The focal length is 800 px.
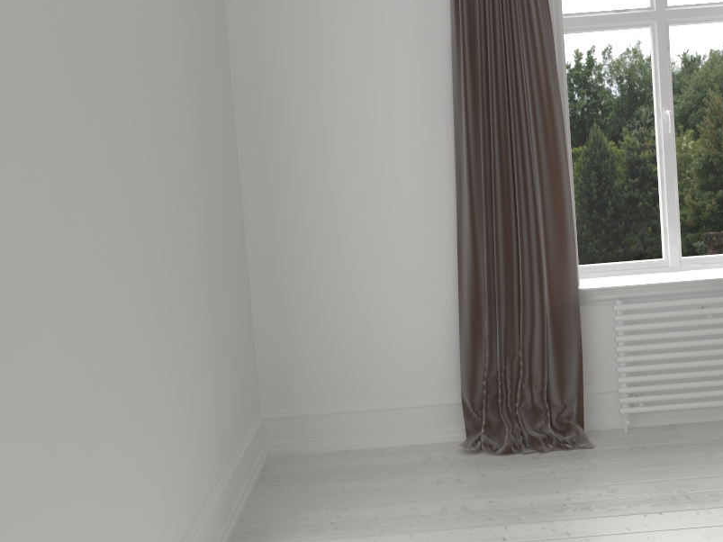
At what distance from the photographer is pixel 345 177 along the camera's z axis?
367 centimetres

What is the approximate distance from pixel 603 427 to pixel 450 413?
719 millimetres

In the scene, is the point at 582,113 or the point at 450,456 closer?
the point at 450,456

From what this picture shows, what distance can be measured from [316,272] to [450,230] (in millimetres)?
651

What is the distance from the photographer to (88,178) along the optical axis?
71.3 inches

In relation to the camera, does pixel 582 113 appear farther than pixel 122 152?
Yes

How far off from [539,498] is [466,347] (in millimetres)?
854

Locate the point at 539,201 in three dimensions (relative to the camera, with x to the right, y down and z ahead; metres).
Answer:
(0.79, -0.31, 3.52)

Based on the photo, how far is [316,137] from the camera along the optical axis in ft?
12.0

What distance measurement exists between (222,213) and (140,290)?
3.81 feet

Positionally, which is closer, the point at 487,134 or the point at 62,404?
the point at 62,404

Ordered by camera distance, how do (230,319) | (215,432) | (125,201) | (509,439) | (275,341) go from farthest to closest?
1. (275,341)
2. (509,439)
3. (230,319)
4. (215,432)
5. (125,201)

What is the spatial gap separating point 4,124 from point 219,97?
6.46ft

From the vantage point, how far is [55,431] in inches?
61.1

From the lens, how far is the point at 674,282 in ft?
11.7

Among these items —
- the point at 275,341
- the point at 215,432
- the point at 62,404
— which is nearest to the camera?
the point at 62,404

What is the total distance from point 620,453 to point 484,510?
0.81 m

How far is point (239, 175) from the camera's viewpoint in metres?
3.69

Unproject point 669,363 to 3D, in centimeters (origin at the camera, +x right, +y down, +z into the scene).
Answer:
(141, 42, 360)

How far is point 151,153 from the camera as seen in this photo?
231 centimetres

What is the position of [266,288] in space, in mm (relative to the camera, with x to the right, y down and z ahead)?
(-437, 81, 3730)

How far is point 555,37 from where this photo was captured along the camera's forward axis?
11.8ft

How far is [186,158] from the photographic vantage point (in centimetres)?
272
